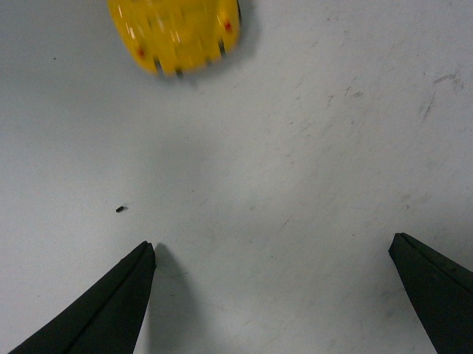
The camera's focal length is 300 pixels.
Q: Determine whether the toy @ (173, 37) is positioned to the right of the gripper in the frame. True or false?
A: False.
Q: I'd like the distance from the camera to the toy @ (173, 37). Round it. Don't use digits.
A: Four inches.
